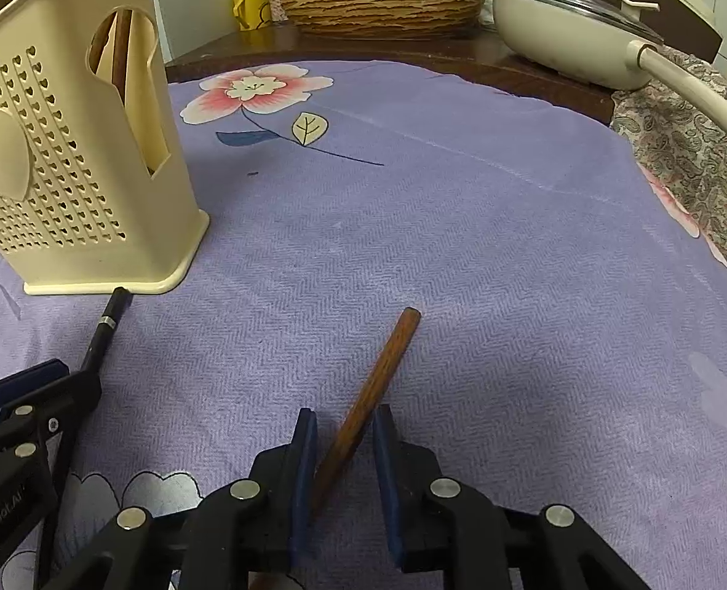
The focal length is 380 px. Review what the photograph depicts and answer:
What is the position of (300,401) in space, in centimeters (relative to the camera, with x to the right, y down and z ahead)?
(-2.3, 3.8, 13.1)

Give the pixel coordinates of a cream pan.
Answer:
[563,26]

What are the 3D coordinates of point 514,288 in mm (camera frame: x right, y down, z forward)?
(66, -4, 157)

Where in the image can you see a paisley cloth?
(698, 155)

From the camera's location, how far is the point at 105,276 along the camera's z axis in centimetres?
16.4

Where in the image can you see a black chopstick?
[107,321]

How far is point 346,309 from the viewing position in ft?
0.515

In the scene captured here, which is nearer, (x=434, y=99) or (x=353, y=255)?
(x=353, y=255)

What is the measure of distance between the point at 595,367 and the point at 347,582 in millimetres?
119

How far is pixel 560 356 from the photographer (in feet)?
0.436

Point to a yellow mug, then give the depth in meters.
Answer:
[249, 10], 0.675 meters

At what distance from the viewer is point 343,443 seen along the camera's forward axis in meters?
0.118

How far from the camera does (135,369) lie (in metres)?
0.140

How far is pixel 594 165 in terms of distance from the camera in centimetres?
21.9

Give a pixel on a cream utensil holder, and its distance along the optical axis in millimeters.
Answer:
(58,204), 125 millimeters

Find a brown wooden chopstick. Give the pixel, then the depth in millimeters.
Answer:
(390, 357), 137 millimeters

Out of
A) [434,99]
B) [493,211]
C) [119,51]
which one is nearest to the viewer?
[119,51]

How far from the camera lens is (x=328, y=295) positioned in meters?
0.162

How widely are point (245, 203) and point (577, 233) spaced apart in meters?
0.187

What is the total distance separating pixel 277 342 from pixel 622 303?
0.510 feet

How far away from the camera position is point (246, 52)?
1.700 ft

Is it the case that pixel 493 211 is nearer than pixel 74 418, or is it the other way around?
pixel 74 418

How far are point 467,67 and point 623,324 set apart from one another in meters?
0.445
